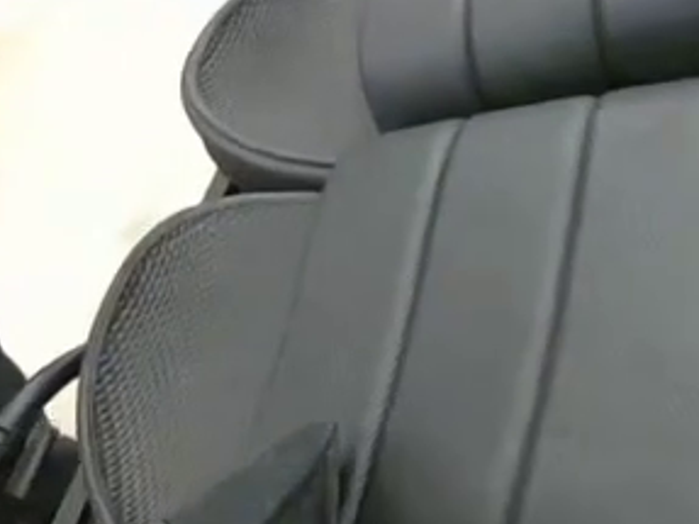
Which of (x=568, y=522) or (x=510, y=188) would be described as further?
(x=510, y=188)

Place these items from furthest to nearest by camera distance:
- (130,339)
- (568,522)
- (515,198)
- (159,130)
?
1. (159,130)
2. (130,339)
3. (515,198)
4. (568,522)

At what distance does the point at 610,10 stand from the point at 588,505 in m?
0.08

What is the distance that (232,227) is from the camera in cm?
16.6

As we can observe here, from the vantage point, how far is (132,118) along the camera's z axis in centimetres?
192.2

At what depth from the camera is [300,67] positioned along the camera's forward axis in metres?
0.19

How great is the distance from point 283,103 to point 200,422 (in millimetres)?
76

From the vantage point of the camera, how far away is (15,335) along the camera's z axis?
5.289 ft

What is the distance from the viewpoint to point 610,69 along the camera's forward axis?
12.6 centimetres

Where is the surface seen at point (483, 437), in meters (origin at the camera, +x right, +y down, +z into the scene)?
(0.018, 0.023, 0.100)

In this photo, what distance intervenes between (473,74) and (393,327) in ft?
0.17

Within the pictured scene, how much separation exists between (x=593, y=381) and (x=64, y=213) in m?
1.82

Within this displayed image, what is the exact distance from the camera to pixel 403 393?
0.11 metres

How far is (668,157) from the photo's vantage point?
0.352ft

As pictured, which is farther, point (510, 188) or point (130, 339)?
point (130, 339)

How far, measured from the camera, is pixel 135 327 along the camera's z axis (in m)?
0.16

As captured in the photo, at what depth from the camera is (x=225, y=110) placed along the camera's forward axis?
19.0 cm

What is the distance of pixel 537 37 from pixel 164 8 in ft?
7.21

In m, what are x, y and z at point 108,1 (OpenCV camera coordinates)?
(-0.648, -0.706, 2.284)

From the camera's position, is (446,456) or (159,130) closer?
(446,456)

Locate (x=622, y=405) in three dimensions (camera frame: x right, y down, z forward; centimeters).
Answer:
(3.4, 1.8, 9.2)

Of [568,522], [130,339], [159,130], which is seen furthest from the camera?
[159,130]

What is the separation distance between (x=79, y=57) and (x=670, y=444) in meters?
2.26
